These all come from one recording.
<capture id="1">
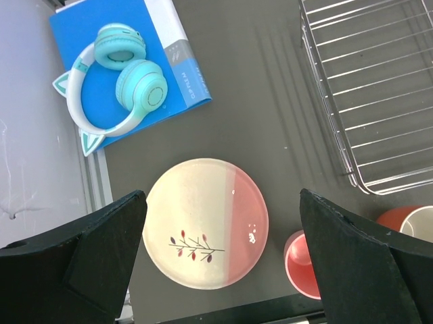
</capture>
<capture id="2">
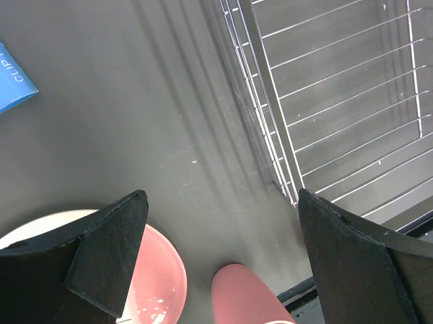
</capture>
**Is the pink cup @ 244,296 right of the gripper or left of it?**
Right.

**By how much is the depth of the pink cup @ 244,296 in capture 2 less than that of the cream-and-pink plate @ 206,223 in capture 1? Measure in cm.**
16.8 centimetres.

